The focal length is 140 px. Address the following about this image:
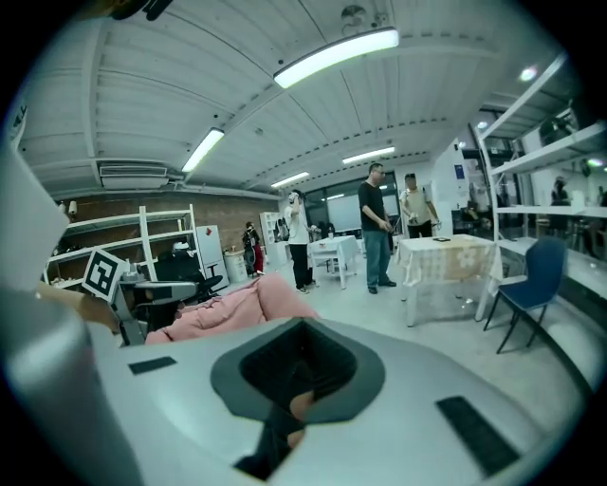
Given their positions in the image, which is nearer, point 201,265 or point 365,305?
point 365,305

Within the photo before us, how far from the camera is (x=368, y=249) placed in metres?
1.85

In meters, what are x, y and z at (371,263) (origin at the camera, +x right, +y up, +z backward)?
(0.911, -0.241, -1.863)

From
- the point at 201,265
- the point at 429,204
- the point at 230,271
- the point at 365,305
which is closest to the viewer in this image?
the point at 365,305

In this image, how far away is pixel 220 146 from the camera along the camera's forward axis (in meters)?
2.16

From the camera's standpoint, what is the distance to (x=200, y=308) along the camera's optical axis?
441 millimetres

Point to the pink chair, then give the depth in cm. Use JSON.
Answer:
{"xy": [231, 307], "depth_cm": 48.1}

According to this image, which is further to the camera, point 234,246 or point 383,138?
point 234,246

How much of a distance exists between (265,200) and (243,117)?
12.109 ft

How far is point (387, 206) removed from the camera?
4.28 m

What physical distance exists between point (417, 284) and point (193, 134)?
3.45m

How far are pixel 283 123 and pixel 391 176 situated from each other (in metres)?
3.75

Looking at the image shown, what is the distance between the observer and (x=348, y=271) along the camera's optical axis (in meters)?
2.89

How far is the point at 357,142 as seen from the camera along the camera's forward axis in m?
2.66

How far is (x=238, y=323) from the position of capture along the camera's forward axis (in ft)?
1.52

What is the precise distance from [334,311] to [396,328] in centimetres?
75.3

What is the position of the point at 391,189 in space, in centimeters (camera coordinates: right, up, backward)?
(280.0, 183.5, -408.5)

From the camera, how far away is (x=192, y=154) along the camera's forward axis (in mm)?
1645
